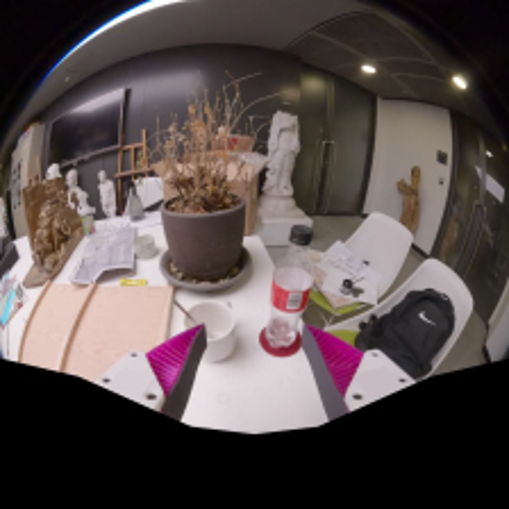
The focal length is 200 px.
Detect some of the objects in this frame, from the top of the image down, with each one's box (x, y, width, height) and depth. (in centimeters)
1. white statue: [264, 111, 36, 87]; 186.7 cm
2. wooden statue: [398, 166, 22, 68]; 218.3 cm
3. white statue: [98, 170, 18, 48]; 173.8 cm
4. dark gray plant pot: [161, 200, 84, 82]; 44.3 cm
5. white chair: [345, 211, 69, 84]; 101.5 cm
6. clear plastic bottle: [264, 225, 50, 123]; 25.9 cm
7. white cup: [184, 300, 52, 64]; 36.1 cm
8. red coaster: [259, 329, 43, 28]; 36.9 cm

